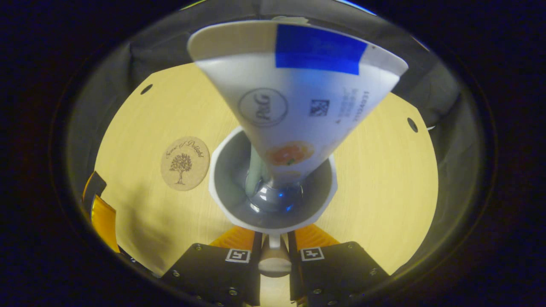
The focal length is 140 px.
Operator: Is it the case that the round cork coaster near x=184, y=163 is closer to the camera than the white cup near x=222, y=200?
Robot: nope
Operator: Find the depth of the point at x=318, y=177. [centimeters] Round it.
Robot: roughly 9 centimeters
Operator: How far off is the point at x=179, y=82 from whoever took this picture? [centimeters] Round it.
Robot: roughly 23 centimeters
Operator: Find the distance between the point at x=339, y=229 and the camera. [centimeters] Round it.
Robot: roughly 15 centimeters
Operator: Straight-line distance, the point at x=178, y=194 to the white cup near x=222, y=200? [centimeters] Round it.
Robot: roughly 14 centimeters
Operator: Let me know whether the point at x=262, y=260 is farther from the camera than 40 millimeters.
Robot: yep
